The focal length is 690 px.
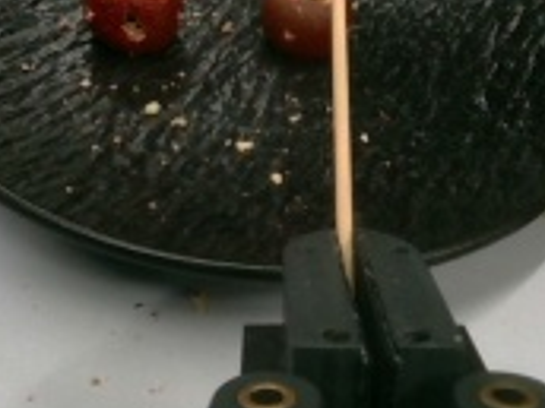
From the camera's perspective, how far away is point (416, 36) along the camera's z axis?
0.801 feet

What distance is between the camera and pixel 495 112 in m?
0.210

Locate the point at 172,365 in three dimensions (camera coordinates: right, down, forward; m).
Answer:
(-0.023, 0.036, 0.153)

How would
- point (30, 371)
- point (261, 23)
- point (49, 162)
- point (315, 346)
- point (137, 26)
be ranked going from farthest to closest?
point (261, 23), point (137, 26), point (49, 162), point (30, 371), point (315, 346)

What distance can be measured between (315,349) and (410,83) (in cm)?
16.2

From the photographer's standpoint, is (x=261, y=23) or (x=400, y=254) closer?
(x=400, y=254)

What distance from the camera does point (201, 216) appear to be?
16.4 centimetres

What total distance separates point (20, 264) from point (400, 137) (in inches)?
4.33

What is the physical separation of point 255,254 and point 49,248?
0.057 m

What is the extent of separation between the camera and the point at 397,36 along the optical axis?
244 millimetres

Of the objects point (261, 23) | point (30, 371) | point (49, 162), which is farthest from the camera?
point (261, 23)

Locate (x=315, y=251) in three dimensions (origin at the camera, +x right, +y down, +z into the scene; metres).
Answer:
(0.006, 0.007, 0.101)

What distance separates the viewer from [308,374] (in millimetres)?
77

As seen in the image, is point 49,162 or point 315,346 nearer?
point 315,346

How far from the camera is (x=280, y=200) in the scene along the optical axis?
0.174m

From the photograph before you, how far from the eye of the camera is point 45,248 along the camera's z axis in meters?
0.173

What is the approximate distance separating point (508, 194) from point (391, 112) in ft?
0.165

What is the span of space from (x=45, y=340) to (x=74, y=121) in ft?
0.207

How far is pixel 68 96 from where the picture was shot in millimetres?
197

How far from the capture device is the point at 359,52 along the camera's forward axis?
236 millimetres

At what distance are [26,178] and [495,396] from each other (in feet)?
0.402

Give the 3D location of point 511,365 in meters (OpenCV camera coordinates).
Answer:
(0.057, 0.039, 0.163)
